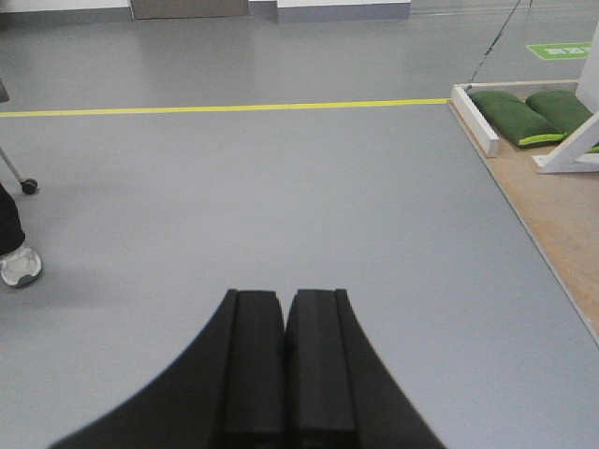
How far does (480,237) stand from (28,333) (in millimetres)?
1322

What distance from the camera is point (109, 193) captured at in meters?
1.757

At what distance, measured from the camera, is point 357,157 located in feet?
6.134

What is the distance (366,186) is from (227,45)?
6.096ft

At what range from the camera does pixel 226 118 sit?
2.220 m

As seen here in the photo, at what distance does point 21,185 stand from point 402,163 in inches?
57.03

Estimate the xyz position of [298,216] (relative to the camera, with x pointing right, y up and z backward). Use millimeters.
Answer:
(35, -43, -1578)

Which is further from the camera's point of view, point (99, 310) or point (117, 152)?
point (117, 152)

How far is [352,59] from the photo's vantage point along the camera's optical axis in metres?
2.772

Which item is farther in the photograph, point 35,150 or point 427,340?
point 35,150

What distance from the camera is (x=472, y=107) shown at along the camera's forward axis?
196.8cm

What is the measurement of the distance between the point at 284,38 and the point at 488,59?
1300mm

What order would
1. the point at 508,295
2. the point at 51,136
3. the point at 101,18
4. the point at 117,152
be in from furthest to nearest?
the point at 101,18 > the point at 51,136 > the point at 117,152 > the point at 508,295

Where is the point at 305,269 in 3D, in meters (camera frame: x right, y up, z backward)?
(0.053, -0.195, -1.368)

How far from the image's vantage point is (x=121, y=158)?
1969 millimetres

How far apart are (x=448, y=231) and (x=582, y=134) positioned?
60.2 centimetres

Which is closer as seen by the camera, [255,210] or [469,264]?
[469,264]

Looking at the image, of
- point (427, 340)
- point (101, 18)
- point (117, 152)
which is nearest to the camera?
point (427, 340)

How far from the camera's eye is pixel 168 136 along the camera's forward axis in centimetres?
210.7

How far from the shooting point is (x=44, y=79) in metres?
2.788

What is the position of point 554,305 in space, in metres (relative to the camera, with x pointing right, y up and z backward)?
(0.696, -0.265, -1.217)

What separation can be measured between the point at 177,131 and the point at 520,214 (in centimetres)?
145.7

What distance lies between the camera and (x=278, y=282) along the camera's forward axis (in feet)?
4.377
